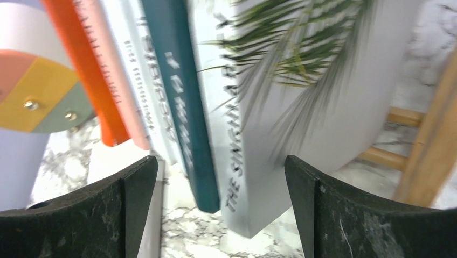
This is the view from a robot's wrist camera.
is the gripper right of the white palm-leaf book at [299, 57] -> Nope.
tcp to the white palm-leaf book at [299, 57] along the approach axis, how far -> Estimated 2.5 centimeters.
